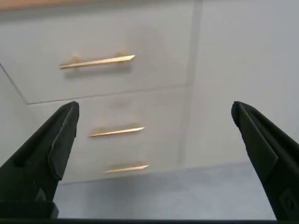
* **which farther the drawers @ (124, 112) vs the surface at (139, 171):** surface at (139, 171)
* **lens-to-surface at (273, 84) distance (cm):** 54.8
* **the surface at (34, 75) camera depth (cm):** 41.8
